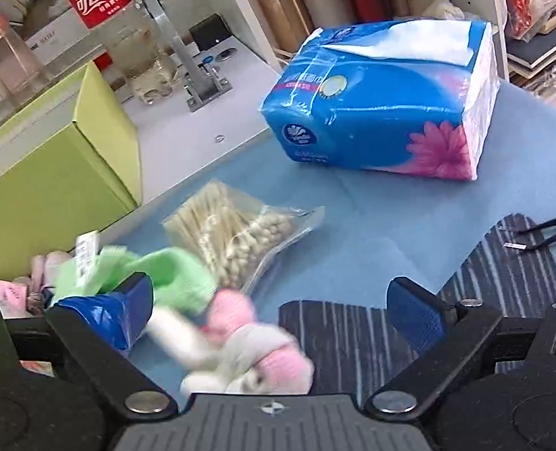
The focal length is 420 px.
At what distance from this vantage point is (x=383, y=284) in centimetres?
21.7

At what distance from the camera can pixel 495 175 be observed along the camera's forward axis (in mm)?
225

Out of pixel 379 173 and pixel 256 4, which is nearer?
pixel 379 173

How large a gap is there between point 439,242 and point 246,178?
0.153 m

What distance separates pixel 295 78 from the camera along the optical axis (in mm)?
262

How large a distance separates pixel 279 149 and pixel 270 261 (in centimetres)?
10.1

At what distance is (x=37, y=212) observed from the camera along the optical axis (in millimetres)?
295

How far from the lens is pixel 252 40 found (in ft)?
1.375

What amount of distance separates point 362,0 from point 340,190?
0.435 m

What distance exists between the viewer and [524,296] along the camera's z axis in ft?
0.580

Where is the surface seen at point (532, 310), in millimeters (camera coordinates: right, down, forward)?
(119, 43, 171)

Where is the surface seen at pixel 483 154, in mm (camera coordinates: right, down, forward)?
(128, -41, 237)

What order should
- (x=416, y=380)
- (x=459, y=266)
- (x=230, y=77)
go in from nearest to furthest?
(x=416, y=380) < (x=459, y=266) < (x=230, y=77)

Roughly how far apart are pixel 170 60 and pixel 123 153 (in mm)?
180

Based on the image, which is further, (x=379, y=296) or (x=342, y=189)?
(x=342, y=189)

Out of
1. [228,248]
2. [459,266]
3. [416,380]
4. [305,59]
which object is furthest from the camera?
[305,59]

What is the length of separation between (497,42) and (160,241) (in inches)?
20.74

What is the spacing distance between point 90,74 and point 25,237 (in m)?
0.159

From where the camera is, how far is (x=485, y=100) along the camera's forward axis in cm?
21.9

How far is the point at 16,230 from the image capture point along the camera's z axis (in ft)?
0.979

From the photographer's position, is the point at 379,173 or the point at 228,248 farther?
the point at 379,173

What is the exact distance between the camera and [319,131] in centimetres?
25.3

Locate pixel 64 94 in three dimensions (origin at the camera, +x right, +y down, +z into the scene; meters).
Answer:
(-0.226, -0.132, 0.387)
